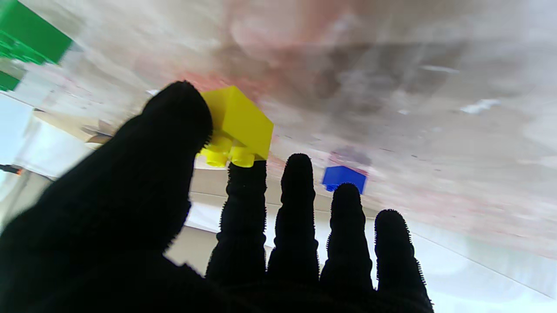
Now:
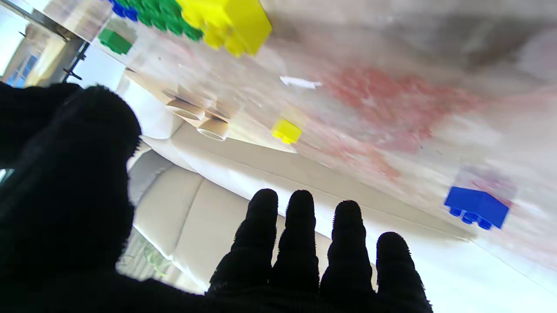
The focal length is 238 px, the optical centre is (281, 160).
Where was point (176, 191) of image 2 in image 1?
hidden
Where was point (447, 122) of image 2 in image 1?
[268, 109]
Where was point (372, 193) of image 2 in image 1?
hidden
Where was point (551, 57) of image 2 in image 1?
[258, 45]
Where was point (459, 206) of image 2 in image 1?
[331, 183]
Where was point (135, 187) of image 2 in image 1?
hidden
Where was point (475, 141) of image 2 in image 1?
[295, 121]
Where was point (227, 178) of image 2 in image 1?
hidden
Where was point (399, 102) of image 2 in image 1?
hidden
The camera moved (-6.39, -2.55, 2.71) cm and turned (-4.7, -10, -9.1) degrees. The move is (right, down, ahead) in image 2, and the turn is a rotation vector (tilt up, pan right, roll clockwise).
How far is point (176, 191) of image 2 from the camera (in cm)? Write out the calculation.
Same point in image 1: hidden, so can't triangulate
Estimated depth ~ 64.8 cm
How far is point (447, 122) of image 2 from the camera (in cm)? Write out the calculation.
Same point in image 1: (268, 109)
Lens distortion: small
With the camera's turn undone = (268, 109) rotated by (4.7, 10, 9.1) degrees = (320, 90)
Parallax in x = 320 - 447 = -127 px
Pixels from centre = 320 - 281 = 39 px
Depth = (focal length * move right - pixels from centre * move ahead) / parallax = (238 * (-6.39) - 39 * 2.71) / (-127) = (-1520.82 - 105.69) / (-127) = -1626.51 / (-127) = 12.8 cm
